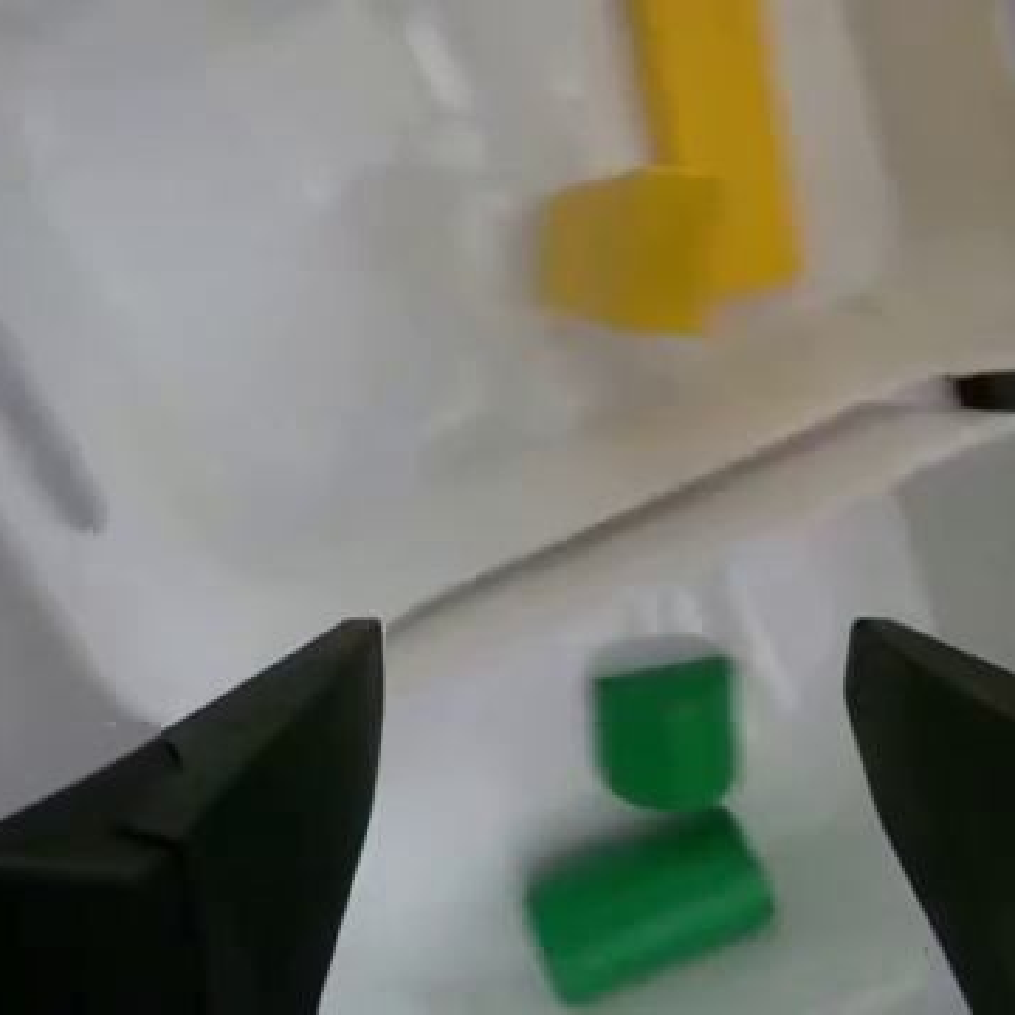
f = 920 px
**Toward the green cylinder at pixel (663, 897), how far does the yellow block at pixel (737, 108) need to go in each camera direction: left/right, up/down, forward/back? Give it in millimetres.**
left: 9 mm / down: 189 mm / forward: 42 mm

**Is the green block at pixel (669, 703) too wide to fit in a gripper that opens to 60 mm? Answer yes or no.**
no

**When the green block at pixel (669, 703) is moved to the green cylinder, is the motion up or down in the image?**
down

